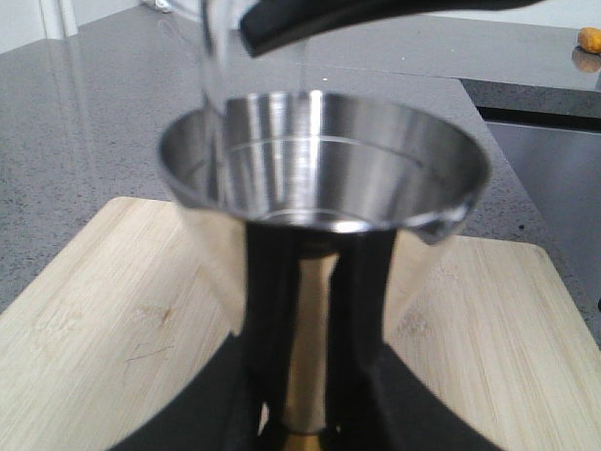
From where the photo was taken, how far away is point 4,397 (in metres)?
0.189

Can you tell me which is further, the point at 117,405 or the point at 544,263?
the point at 544,263

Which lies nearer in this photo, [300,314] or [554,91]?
[300,314]

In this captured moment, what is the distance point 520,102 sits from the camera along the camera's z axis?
713 millimetres

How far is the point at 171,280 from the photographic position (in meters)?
0.252

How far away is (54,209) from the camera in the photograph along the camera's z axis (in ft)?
1.099

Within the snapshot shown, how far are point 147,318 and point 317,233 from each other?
189 mm

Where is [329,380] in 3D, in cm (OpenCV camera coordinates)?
(0.5, 2.6, 8.1)

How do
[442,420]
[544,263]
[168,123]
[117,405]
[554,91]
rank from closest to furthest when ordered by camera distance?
[442,420]
[117,405]
[544,263]
[168,123]
[554,91]

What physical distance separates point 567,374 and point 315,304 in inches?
7.70

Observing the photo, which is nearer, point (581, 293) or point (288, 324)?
point (288, 324)

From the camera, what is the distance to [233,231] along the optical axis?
0.212 ft

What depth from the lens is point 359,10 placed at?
0.294ft

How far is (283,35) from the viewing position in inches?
3.31

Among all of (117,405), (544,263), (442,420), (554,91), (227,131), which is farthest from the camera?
(554,91)

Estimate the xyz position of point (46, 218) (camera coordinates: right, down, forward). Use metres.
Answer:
(-0.169, -0.005, 0.326)

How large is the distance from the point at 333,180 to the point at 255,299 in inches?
2.94

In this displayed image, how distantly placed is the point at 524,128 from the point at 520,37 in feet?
1.265

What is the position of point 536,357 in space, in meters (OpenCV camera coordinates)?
(0.108, 0.060, 0.224)

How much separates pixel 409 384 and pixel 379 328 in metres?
0.010

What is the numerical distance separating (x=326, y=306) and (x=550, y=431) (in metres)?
0.169

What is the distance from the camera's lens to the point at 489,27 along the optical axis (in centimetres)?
107.0

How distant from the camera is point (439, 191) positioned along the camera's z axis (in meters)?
0.119
